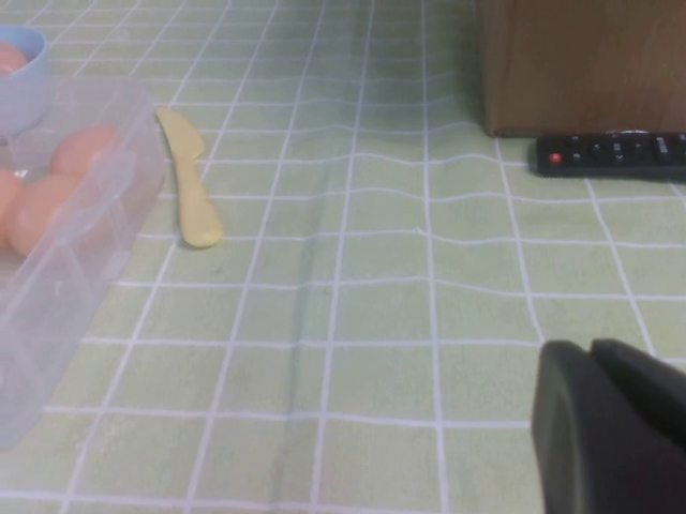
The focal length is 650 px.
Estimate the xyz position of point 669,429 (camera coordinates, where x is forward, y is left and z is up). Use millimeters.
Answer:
(87, -45, -22)

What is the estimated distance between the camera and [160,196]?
1.321 feet

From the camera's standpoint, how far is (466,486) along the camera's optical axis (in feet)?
0.800

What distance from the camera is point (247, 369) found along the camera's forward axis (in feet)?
0.967

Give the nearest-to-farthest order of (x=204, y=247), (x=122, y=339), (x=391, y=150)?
(x=122, y=339) < (x=204, y=247) < (x=391, y=150)

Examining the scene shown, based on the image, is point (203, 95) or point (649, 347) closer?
point (649, 347)

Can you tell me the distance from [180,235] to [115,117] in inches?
3.32

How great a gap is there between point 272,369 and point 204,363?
0.033 meters

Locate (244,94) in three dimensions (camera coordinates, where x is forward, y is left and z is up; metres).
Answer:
(0.503, 0.069, 0.132)

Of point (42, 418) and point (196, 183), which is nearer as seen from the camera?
point (42, 418)

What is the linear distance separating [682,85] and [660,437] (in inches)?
14.36

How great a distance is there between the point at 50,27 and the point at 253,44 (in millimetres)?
218

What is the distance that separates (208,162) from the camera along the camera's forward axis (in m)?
0.432

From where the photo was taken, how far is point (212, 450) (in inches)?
10.42

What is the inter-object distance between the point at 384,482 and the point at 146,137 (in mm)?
235

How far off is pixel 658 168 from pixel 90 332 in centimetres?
32.4

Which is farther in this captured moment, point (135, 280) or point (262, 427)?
point (135, 280)

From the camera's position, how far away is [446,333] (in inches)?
11.90

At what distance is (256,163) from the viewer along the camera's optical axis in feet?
1.399

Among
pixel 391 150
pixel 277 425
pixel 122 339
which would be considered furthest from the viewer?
pixel 391 150

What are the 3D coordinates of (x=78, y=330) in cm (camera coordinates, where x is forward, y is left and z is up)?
(31.1, 12.2, -3.2)

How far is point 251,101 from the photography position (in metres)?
0.494

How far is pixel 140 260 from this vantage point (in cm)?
35.9
